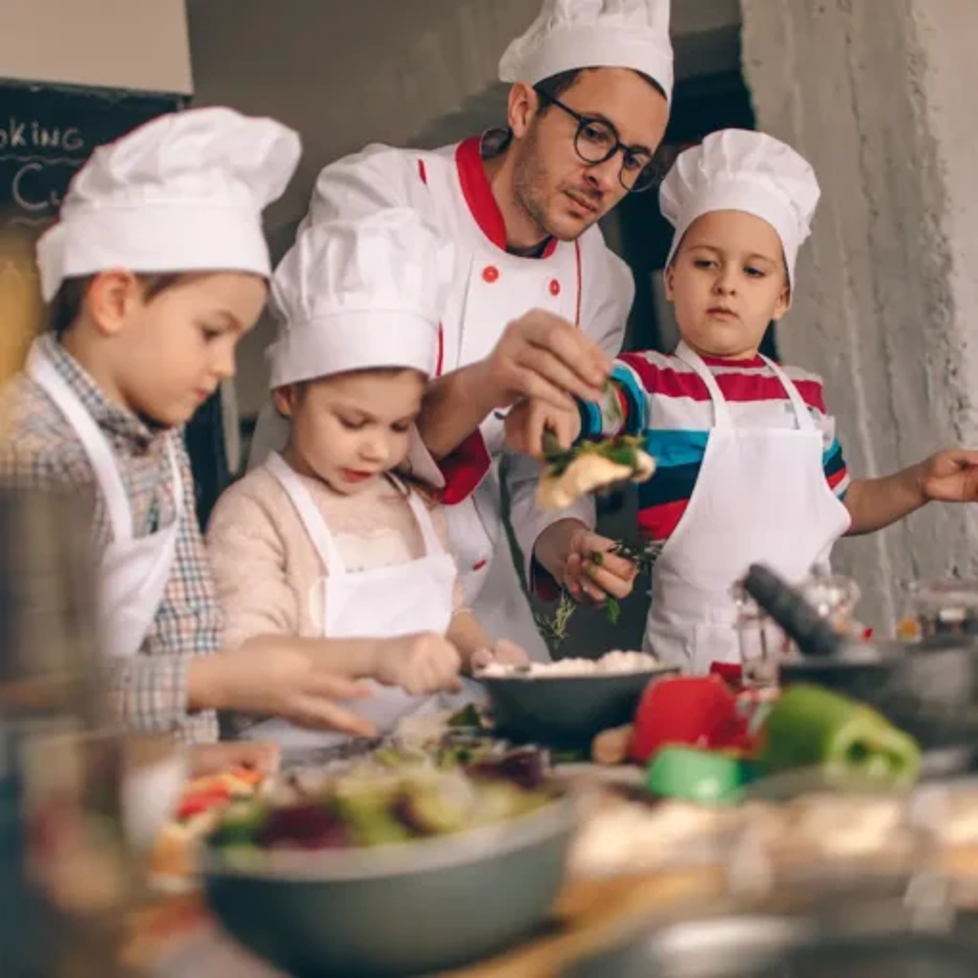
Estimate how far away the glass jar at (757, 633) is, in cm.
111.5
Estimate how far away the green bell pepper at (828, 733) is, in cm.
68.8
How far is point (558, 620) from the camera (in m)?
1.609
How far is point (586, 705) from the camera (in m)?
0.937
